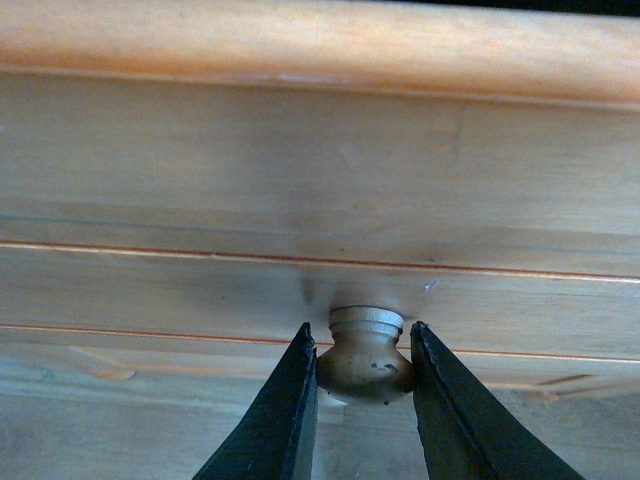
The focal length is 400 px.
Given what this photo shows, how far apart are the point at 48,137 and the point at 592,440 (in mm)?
500

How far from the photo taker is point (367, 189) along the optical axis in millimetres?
50

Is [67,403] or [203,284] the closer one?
[203,284]

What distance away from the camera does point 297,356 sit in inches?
3.22

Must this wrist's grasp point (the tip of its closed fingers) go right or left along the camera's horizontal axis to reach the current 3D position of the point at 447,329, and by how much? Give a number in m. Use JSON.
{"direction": "right", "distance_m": 0.025}

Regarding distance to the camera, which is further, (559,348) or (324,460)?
(324,460)

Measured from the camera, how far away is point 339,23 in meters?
0.04

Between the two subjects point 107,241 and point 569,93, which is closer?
point 569,93

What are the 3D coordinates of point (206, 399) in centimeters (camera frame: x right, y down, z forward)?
(-11.3, 15.3, 39.3)

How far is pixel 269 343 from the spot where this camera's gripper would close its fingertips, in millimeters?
39

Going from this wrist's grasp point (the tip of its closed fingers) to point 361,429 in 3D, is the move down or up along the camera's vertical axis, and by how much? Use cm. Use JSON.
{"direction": "down", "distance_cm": 15.8}

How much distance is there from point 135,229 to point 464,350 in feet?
0.34

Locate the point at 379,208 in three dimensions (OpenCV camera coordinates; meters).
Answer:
(0.008, -0.005, 0.054)

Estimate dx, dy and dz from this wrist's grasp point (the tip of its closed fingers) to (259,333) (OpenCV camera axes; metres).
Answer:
(-0.026, 0.003, 0.015)

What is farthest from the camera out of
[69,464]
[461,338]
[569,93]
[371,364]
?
[69,464]

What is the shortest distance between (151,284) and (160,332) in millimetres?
49

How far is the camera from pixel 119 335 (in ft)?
0.42

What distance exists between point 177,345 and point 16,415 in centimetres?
36.4

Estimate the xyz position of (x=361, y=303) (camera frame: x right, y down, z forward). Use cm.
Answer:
(0.9, 1.3, 8.9)

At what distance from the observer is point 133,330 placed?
12.1 cm

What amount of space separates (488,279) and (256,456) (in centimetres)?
4.8

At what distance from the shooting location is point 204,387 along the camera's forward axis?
1.298ft

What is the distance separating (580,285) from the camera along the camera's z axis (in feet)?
0.23

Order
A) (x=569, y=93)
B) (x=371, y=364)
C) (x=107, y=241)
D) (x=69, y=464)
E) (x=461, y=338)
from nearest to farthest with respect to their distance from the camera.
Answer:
(x=569, y=93), (x=107, y=241), (x=371, y=364), (x=461, y=338), (x=69, y=464)

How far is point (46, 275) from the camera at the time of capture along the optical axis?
3.06 inches

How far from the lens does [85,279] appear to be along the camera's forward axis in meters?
0.08
